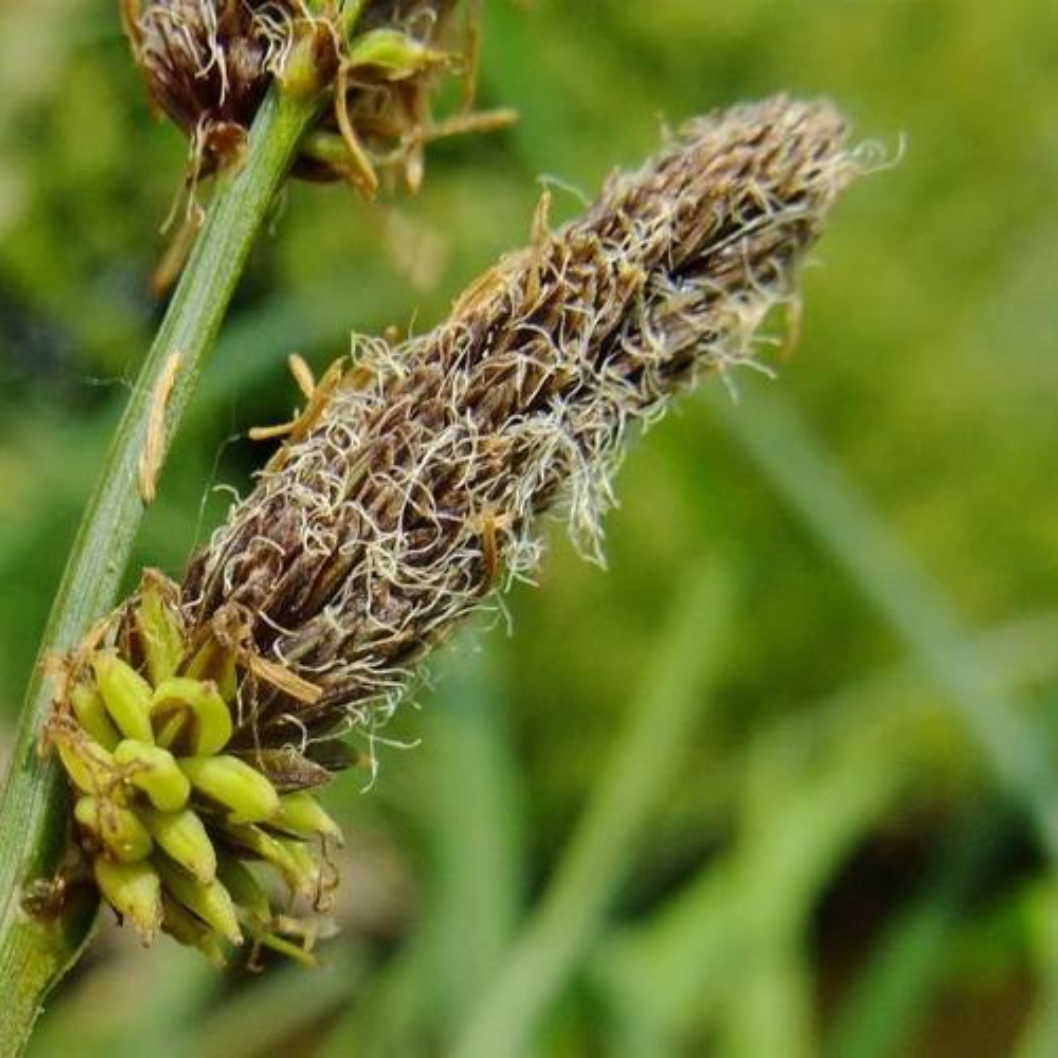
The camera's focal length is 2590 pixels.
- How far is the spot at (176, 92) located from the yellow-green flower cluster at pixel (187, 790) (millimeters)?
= 22
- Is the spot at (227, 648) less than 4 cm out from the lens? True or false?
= False
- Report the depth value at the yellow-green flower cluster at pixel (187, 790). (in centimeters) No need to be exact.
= 7
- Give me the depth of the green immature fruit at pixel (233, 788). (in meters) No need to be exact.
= 0.07
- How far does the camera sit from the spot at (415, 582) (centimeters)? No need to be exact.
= 7
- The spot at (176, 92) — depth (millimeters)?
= 80
